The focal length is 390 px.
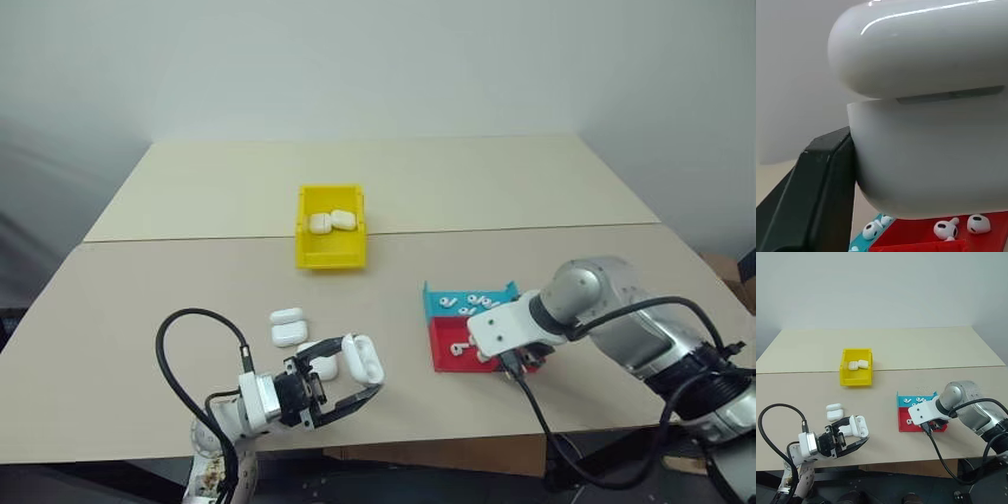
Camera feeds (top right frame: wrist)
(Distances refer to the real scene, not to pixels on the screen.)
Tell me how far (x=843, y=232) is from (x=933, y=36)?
45 mm

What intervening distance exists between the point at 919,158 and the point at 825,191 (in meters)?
0.025

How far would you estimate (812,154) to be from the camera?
0.080 meters

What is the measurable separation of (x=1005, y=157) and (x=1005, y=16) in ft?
0.102

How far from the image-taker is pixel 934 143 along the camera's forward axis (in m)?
0.086

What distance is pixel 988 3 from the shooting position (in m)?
0.072

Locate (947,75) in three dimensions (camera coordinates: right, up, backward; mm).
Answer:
(13, 10, -77)

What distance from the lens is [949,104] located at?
84 mm

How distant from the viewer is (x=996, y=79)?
0.254 feet

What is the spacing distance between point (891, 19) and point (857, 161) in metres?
0.035

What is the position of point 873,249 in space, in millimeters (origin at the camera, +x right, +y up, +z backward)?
(-5, -78, -244)

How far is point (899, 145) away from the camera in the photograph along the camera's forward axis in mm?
87

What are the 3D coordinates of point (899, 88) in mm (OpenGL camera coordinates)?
(4, 8, -80)

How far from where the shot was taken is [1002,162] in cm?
8.4

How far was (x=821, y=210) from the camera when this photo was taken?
67 millimetres

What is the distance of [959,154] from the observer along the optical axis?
0.280 ft
